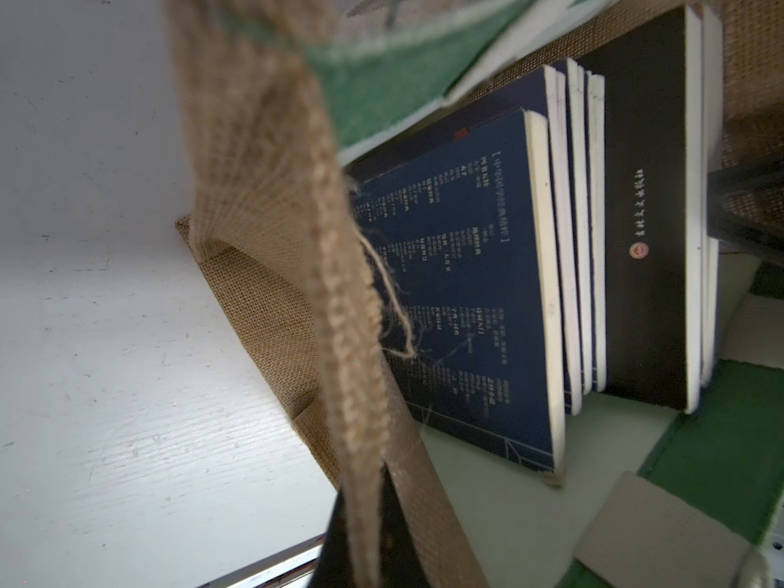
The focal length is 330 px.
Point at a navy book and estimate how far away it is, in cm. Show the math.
Pixel: (454, 217)
Opposite edges: (448, 141), (470, 442)
Span in the image = √((470 - 448)² + (442 - 141)²) = 302 px
True span ≈ 15.2 cm
Distance = focal length × true span / span in the image = 330 × 15.2 / 302 = 16.6 cm
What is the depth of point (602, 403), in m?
0.18
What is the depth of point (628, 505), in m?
0.13
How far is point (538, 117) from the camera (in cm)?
13.3
